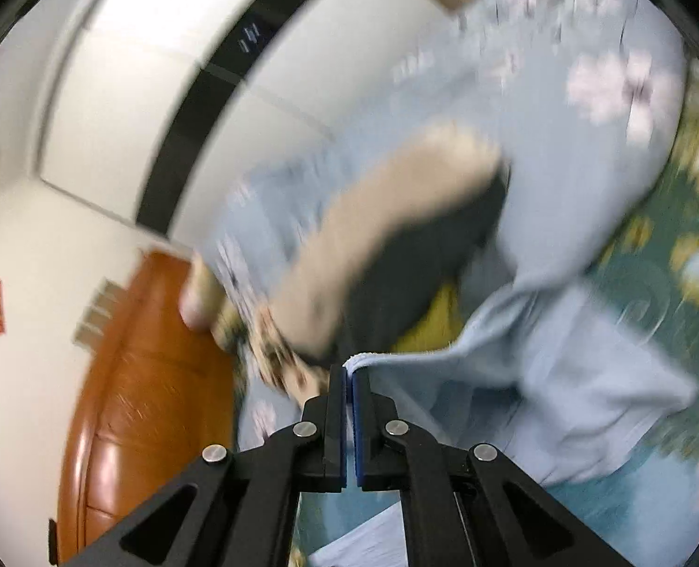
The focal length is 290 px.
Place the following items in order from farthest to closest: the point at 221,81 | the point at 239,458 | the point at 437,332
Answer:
the point at 221,81, the point at 437,332, the point at 239,458

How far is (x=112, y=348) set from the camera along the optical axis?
0.80 m

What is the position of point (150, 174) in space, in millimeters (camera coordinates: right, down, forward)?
(-1064, -601, 1185)

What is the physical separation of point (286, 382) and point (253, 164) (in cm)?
124.4

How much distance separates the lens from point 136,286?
3.420 ft

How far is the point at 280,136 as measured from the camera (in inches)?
49.60

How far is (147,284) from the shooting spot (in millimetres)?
1080

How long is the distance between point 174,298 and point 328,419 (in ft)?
4.24

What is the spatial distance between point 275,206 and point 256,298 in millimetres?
294

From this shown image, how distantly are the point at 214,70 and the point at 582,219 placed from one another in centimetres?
147.4

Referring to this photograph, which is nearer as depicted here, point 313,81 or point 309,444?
point 309,444

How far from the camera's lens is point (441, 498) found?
0.151 feet

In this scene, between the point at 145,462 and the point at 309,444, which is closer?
the point at 309,444

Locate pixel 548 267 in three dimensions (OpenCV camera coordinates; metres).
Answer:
(0.216, -0.020, 0.257)

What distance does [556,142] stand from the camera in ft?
0.90

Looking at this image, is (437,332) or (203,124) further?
(203,124)

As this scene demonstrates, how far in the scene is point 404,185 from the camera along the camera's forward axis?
0.34m

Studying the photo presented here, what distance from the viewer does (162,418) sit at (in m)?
0.76

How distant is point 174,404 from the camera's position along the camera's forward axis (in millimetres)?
818

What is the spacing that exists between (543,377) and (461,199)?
0.721 ft

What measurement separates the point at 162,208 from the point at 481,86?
159.1 centimetres

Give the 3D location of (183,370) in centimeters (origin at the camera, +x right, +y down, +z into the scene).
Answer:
(-63.6, 32.8, 93.0)

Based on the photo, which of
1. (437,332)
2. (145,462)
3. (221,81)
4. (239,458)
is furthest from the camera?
(221,81)
